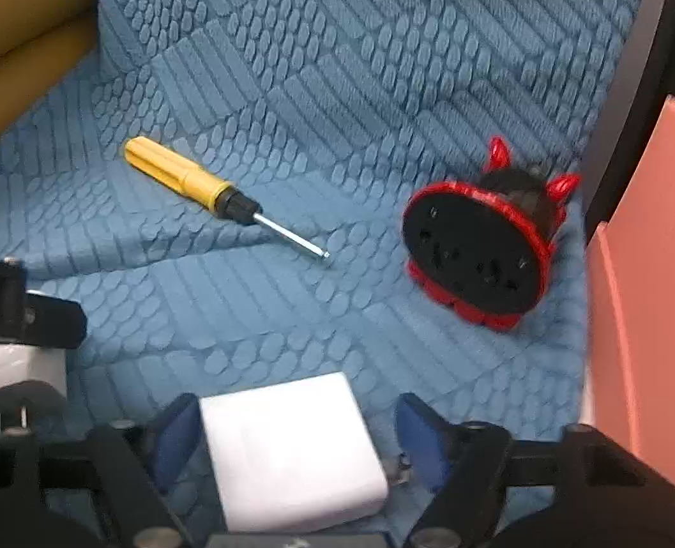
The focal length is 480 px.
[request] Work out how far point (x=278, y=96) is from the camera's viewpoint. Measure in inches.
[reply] ~10.0in
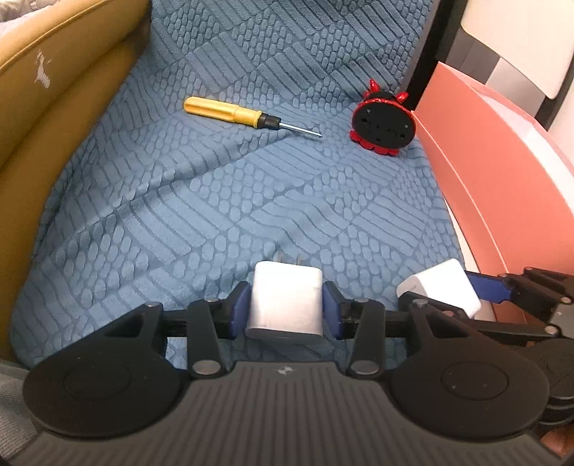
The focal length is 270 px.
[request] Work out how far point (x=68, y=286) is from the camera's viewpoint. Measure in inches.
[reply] ~5.9in
